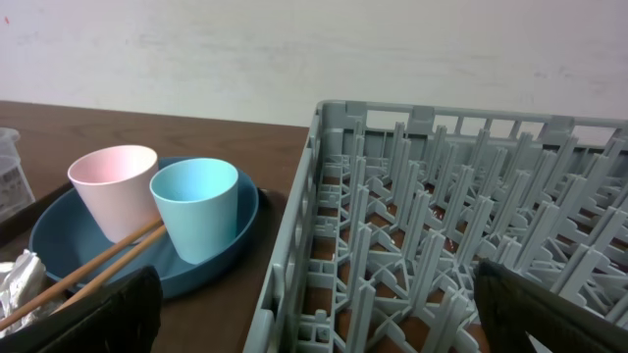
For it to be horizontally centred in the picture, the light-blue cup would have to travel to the right.
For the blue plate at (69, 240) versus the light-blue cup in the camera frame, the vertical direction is down.
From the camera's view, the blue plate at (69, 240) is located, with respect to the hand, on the left.
